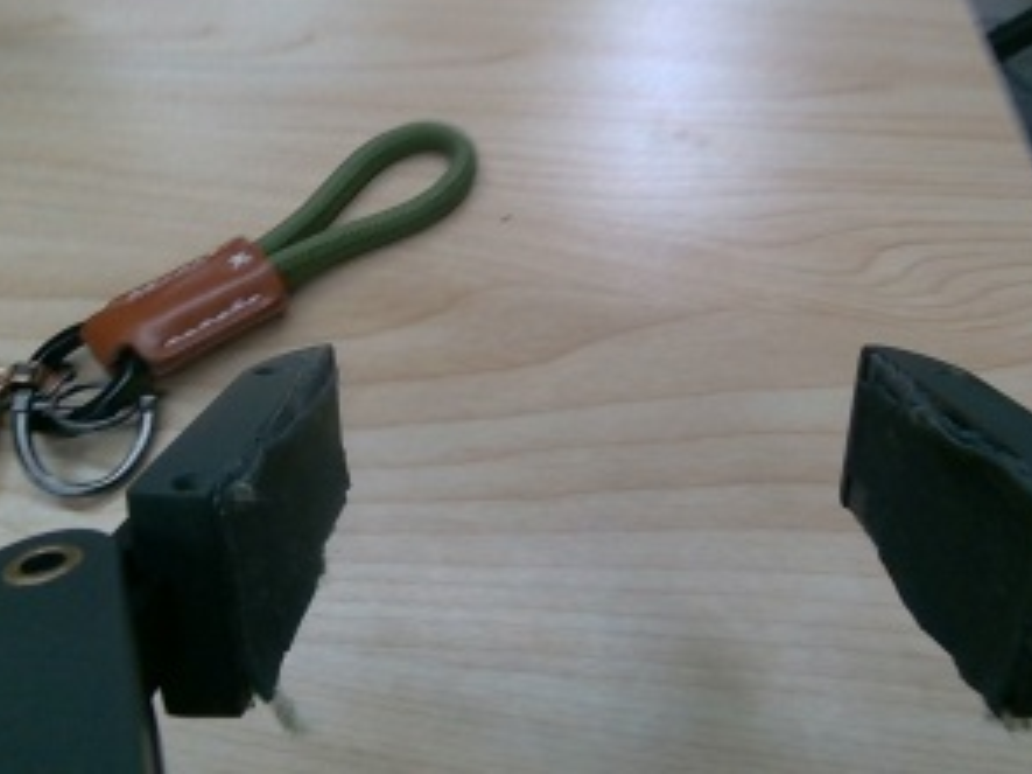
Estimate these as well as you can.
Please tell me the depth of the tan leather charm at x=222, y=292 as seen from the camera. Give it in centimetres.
16.2 centimetres
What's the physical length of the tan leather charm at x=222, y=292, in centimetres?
3.8 centimetres
